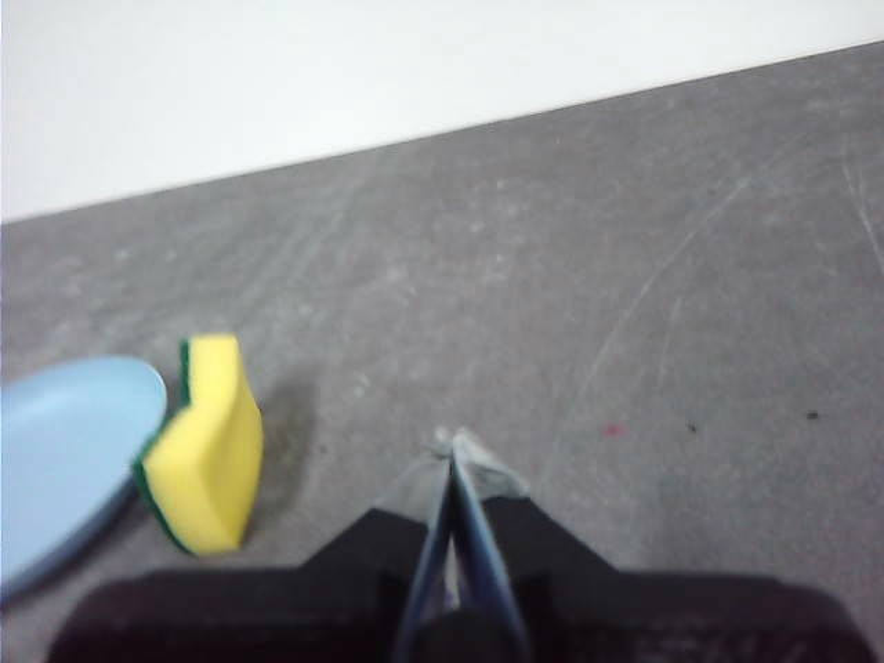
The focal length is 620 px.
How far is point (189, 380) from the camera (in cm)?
32.1
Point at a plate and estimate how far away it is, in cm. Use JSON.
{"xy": [62, 457], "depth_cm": 39.3}
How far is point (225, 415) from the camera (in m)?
0.30
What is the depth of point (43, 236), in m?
0.81
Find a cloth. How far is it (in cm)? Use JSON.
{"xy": [209, 448], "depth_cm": 28.5}
